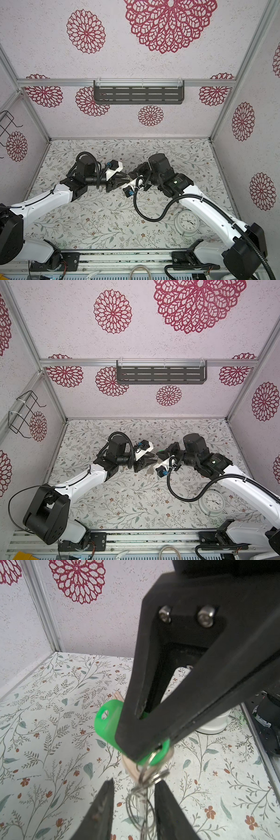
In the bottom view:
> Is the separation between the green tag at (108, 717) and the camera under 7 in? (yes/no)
yes
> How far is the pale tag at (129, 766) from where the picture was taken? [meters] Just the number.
0.071
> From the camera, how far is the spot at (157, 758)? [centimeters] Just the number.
6.8
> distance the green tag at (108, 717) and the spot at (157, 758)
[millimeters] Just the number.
36
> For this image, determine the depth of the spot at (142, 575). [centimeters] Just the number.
52.8
